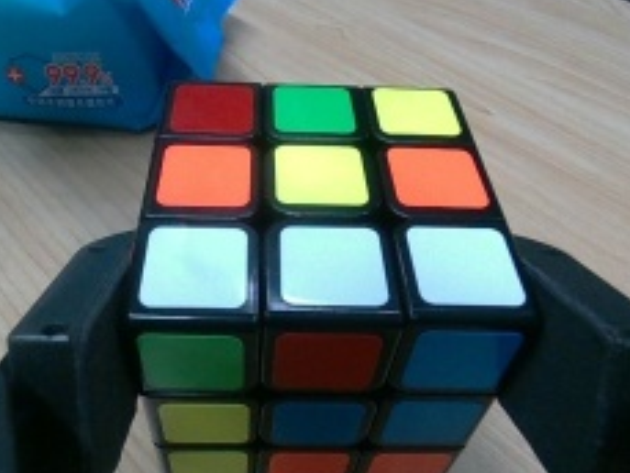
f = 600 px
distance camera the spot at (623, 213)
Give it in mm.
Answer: 251 mm, roughly.
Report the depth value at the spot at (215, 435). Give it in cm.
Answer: 8.9 cm, roughly.
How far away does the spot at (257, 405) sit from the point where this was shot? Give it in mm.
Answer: It's about 84 mm away.
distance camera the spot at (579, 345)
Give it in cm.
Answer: It's 7.4 cm away.
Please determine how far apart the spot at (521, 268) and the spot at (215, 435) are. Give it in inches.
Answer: Around 2.0 in, point to point.
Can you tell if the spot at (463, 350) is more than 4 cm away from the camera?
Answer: yep
